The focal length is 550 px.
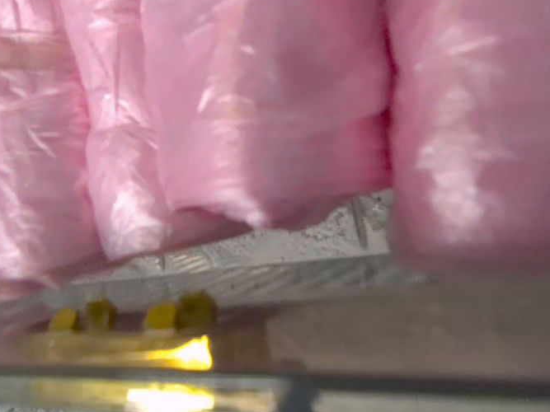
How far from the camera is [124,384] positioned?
0.320 ft

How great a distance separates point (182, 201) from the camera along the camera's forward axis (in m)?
0.088

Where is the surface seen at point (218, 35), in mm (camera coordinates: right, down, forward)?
(-9, -24, 80)

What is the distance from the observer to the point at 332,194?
0.280ft

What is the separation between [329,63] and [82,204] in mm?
59

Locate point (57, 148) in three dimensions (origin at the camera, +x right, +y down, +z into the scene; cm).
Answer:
(-4.5, -1.1, 10.9)

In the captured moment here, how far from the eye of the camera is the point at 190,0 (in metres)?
0.083

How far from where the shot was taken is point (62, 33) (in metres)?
0.108

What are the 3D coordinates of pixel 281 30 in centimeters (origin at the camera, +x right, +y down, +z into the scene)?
(0.1, -2.4, 7.8)

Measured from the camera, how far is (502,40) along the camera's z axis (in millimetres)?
72

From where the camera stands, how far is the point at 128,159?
99 millimetres

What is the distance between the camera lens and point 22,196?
0.108 metres

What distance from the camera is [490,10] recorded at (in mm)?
72
